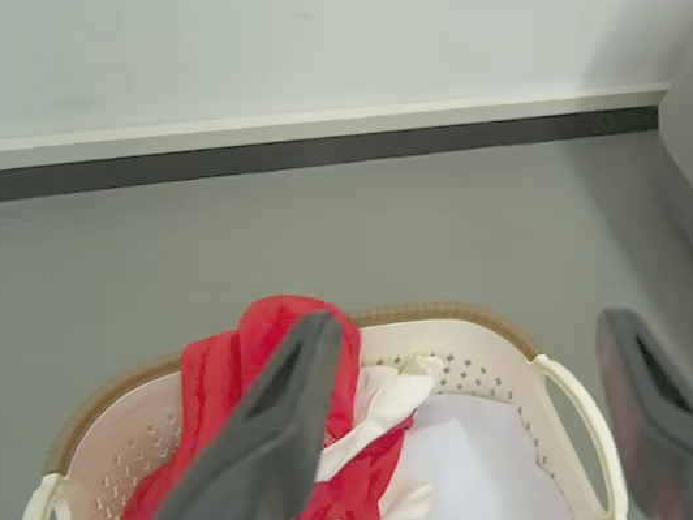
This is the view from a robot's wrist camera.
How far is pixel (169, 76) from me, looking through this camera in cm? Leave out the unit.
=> 60.9
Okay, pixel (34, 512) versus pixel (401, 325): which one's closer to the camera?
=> pixel (34, 512)
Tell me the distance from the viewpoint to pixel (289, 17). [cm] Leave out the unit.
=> 58.4
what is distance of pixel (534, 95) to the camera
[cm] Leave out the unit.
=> 71.1
